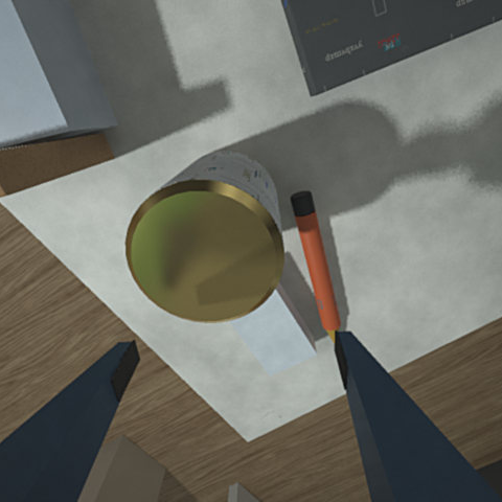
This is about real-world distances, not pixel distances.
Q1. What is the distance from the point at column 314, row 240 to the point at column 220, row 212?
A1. ~4.7 inches

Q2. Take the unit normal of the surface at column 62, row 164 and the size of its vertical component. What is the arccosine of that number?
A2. ~90°

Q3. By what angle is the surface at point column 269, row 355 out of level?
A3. ~0°

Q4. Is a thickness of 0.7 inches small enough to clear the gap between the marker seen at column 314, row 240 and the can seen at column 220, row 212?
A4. no

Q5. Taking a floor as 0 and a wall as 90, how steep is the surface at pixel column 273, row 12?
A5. ~0°

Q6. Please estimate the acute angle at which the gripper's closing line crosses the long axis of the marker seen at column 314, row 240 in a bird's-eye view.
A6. ~77°

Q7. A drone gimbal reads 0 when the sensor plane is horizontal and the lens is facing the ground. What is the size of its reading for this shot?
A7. ~24°

